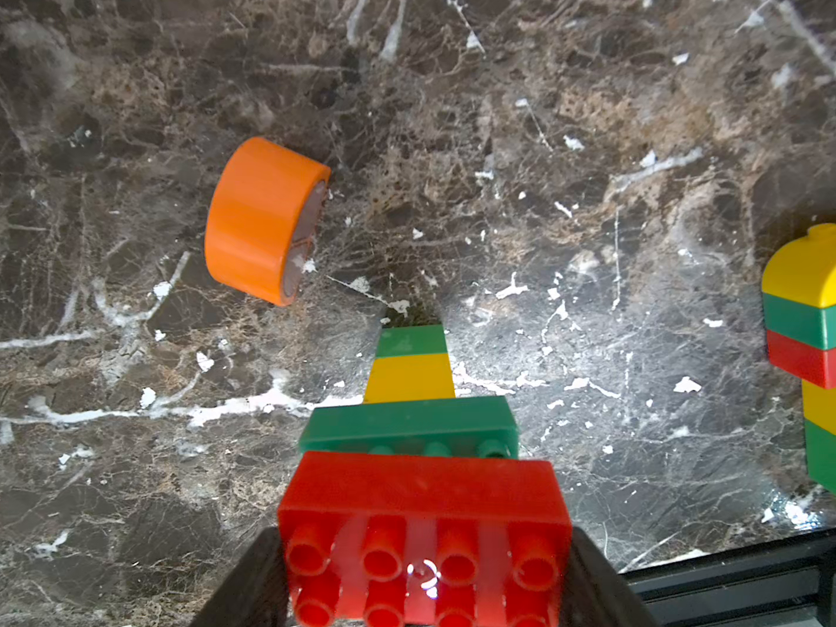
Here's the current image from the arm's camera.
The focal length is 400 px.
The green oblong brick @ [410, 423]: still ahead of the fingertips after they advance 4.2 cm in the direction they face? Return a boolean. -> False
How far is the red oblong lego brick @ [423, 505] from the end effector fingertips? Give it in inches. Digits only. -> 0.7
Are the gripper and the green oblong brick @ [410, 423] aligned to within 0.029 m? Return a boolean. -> True
